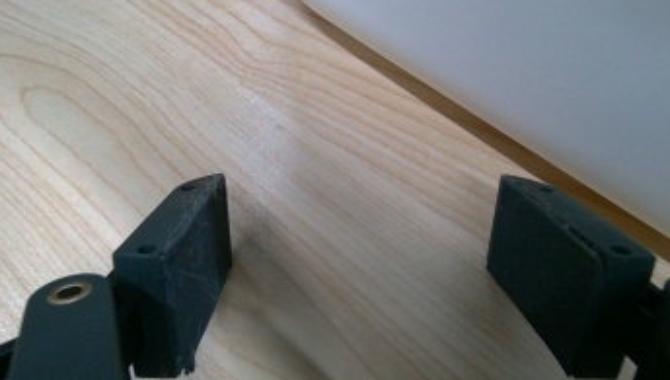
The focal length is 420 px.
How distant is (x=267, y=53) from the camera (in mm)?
139

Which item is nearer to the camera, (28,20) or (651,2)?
(651,2)

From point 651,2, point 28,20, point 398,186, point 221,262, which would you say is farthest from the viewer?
point 28,20

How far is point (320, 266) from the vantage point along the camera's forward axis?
4.12 inches

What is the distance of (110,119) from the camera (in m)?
0.125

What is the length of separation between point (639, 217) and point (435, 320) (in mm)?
55

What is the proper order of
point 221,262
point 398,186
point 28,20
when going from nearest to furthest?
point 221,262 < point 398,186 < point 28,20

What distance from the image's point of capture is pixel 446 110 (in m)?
0.129

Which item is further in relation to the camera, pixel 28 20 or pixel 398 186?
pixel 28 20

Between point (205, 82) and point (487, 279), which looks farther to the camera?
point (205, 82)

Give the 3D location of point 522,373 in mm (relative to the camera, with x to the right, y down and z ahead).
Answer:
(41, 40, 94)

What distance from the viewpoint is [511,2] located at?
0.279 ft

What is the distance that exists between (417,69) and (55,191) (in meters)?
0.104

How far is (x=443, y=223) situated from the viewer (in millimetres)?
111

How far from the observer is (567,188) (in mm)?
102

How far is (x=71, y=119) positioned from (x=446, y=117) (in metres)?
0.113

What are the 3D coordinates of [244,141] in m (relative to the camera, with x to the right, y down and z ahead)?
(-0.026, -0.014, 0.122)

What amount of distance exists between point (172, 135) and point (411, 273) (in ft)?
0.255

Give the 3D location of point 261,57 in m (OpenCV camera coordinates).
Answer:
(-0.024, -0.043, 0.138)

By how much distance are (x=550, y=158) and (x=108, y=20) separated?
0.148 meters

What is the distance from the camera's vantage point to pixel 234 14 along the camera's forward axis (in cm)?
14.8

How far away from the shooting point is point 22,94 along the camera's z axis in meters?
0.129

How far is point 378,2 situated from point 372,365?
89 millimetres
